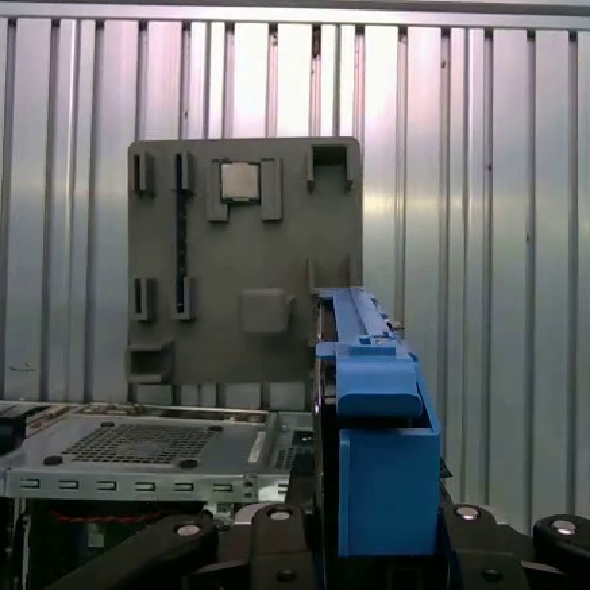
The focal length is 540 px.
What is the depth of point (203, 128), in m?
0.490
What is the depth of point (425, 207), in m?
0.491
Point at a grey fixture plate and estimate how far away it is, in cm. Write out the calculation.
Pixel: (245, 267)
Endpoints: (245, 139), (245, 382)
Span in pixels = 382 - 139 = 243 px
Physical span ~ 21.8 cm
Distance from the camera = focal length * physical span / span in pixels = 540 * 21.8 / 243 = 48.4 cm
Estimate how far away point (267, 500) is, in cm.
30.5
